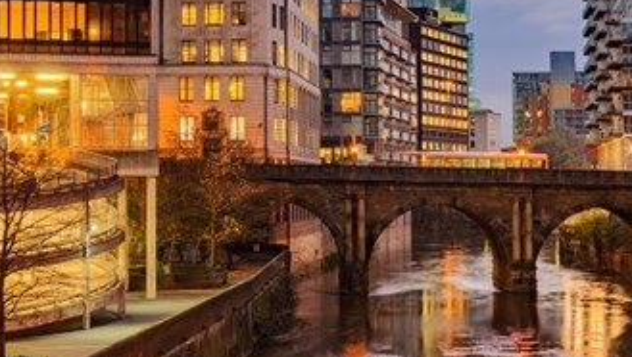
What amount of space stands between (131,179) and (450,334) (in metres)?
20.0

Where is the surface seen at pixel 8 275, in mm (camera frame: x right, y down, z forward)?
(-9650, 3037, 42912)

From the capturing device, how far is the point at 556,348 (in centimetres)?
6418

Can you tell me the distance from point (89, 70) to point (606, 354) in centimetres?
3453

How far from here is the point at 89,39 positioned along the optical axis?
78.7m

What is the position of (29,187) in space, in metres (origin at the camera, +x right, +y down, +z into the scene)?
(-8.94, 0.26, 42.55)

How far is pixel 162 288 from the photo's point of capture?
6348 centimetres

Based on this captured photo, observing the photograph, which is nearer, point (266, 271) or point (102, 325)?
point (102, 325)

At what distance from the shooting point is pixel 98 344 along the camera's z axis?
43.3 meters

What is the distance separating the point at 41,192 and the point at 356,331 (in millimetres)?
28890

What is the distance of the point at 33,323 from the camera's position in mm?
45728

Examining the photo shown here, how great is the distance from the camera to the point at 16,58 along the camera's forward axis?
78.1 m

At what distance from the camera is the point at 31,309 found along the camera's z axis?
44981mm

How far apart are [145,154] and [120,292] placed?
8085 millimetres

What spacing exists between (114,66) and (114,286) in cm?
2878

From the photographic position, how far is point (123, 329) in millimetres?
47845

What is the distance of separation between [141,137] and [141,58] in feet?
15.1

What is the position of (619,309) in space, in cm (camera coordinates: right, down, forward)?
(1753, 758, 7906)

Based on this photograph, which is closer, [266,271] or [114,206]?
[114,206]

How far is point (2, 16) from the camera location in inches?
3066
